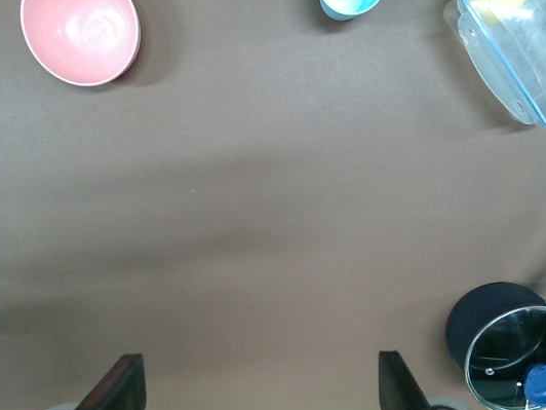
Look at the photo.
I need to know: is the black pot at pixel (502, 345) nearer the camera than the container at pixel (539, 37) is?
No.
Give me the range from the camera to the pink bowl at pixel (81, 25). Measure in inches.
20.2
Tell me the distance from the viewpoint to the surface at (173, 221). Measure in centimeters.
58.1
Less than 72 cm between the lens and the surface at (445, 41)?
Yes.
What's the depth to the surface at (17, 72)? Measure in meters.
0.539
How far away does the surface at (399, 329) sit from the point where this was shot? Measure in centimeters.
61.1
